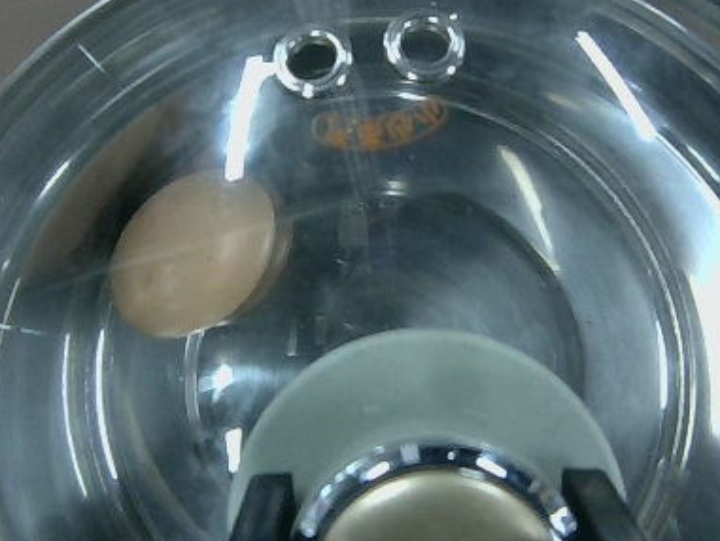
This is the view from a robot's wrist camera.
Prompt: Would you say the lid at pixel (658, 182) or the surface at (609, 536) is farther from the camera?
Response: the lid at pixel (658, 182)

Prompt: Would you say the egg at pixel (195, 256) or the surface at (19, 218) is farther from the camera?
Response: the egg at pixel (195, 256)

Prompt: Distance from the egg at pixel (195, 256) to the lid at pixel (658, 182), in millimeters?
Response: 133mm

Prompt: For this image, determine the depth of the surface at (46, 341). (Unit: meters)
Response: 0.237m

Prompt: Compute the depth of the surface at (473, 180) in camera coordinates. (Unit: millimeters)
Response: 261mm

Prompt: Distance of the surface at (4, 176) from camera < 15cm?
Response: no

